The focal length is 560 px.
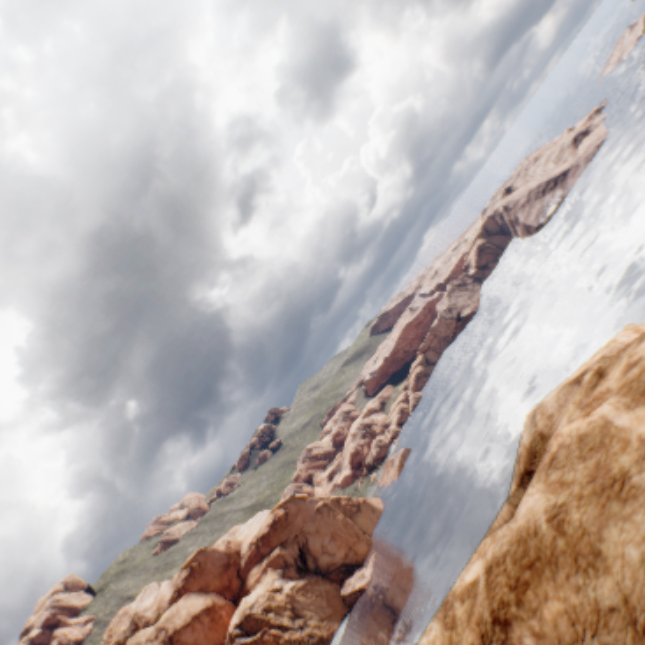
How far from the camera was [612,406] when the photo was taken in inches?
141

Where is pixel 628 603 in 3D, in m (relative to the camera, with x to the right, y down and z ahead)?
(1.44, 1.33, 2.71)

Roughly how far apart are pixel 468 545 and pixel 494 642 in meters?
76.7

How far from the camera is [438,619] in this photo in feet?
14.7

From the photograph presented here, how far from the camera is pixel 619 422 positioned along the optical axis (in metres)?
3.39

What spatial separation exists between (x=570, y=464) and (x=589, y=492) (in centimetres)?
38

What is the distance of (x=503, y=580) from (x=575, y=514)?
784mm

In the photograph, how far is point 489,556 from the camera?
4.17 meters

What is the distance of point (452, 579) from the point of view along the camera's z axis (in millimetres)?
71483

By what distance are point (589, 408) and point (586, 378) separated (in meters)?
0.52

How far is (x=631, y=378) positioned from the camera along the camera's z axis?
3.57m

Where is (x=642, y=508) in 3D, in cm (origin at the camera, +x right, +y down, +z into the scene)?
(158, 93, 285)

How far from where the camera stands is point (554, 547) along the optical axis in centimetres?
345

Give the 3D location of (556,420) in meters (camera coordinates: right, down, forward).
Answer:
(1.92, 0.82, 4.73)

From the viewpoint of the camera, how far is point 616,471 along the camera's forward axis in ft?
10.5

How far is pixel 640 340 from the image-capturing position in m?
3.82

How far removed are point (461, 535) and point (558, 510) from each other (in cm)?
8057
